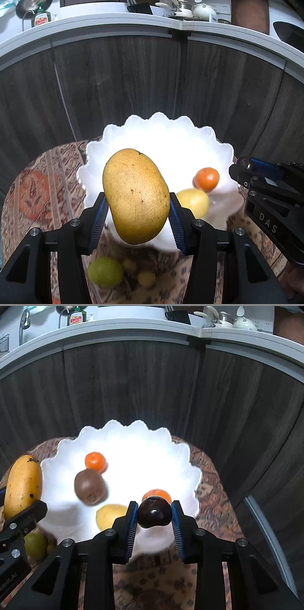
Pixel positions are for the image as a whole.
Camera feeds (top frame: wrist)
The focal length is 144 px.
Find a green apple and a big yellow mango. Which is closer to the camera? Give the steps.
Green apple: pixel (105, 271), depth ≈ 13.3 cm
Big yellow mango: pixel (135, 195), depth ≈ 9.3 cm
Depths: 9.3 < 13.3
Answer: big yellow mango
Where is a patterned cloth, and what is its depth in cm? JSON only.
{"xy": [45, 187], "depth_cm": 26.3}
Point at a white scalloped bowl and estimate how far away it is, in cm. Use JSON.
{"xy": [176, 135], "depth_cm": 31.9}
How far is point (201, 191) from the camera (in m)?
0.194
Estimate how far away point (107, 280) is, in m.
0.128
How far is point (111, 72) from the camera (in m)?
0.376
